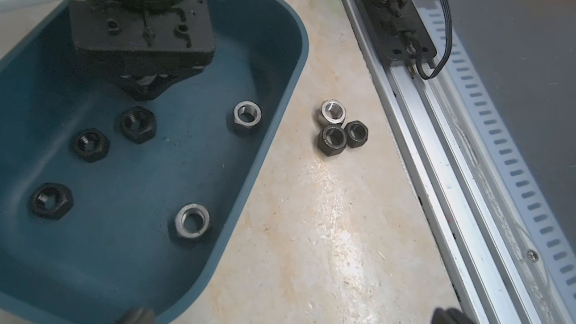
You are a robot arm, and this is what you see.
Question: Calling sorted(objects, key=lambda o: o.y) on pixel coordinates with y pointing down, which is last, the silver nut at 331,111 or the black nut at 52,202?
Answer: the black nut

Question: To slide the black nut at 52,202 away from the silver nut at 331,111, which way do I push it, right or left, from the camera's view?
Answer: left

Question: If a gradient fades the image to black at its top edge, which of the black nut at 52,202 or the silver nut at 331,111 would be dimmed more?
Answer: the silver nut

